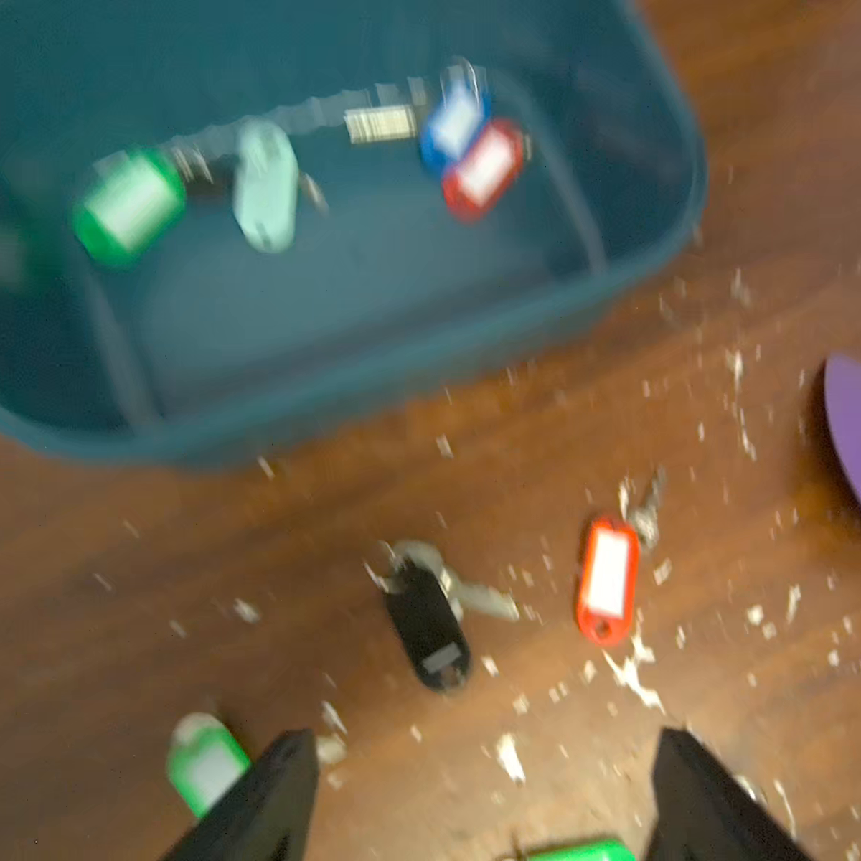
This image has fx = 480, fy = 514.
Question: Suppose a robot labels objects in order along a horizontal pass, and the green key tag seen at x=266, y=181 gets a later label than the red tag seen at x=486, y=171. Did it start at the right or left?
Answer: right

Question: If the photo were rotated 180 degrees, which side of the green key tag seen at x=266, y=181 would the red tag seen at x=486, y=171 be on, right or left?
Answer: left

